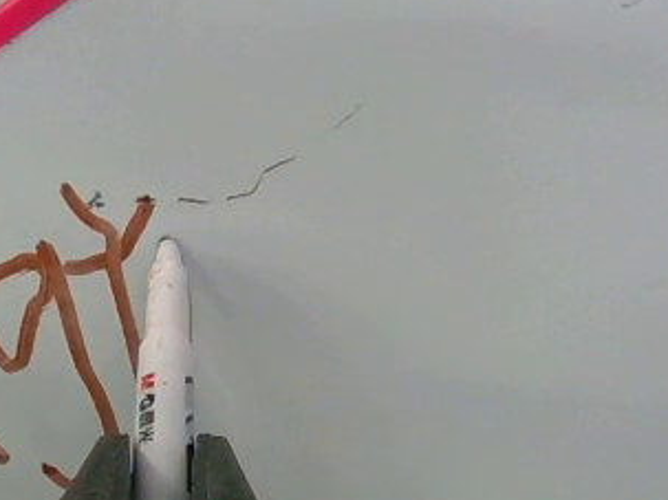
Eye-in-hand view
The camera sees the point at [243, 258] at a depth of 184 millimetres.
The point at [475, 5] is at a depth of 178 millimetres.
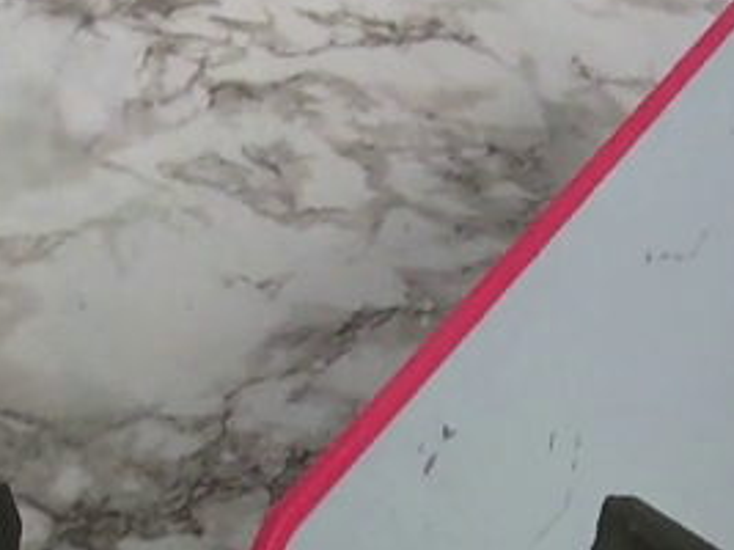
The camera sees the point at [630, 540] at a depth of 130 millimetres.
The point at [479, 108] is at a depth of 570 millimetres.
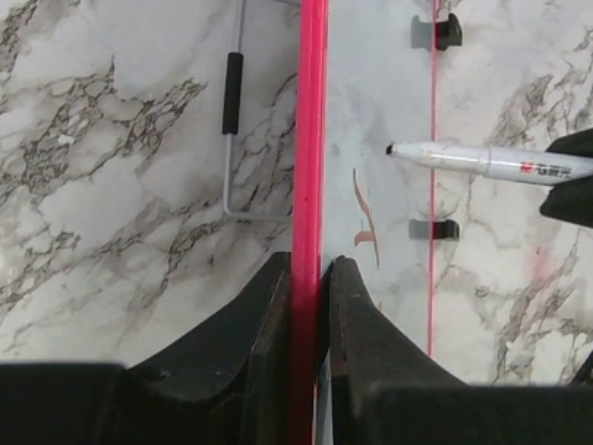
The camera sees the point at [558, 334] at a depth of 477 millimetres.
The point at [30, 109] is at a depth of 333 millimetres.
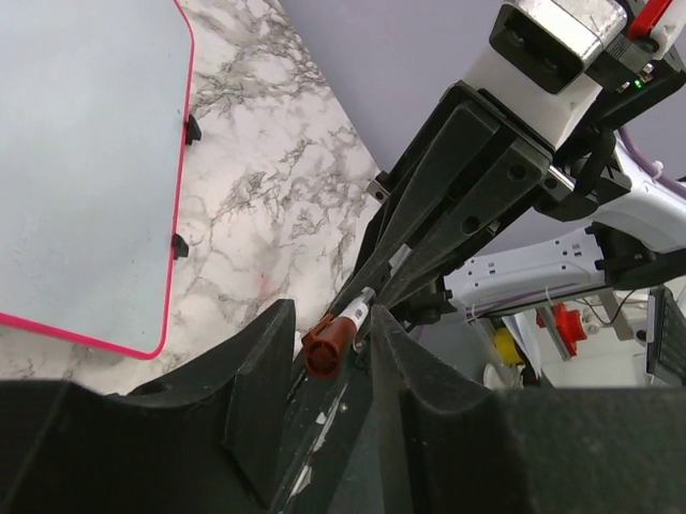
The camera sees the point at [585, 203] at a depth of 309 millimetres.
The point at [614, 348] is at a depth of 1483 millimetres.
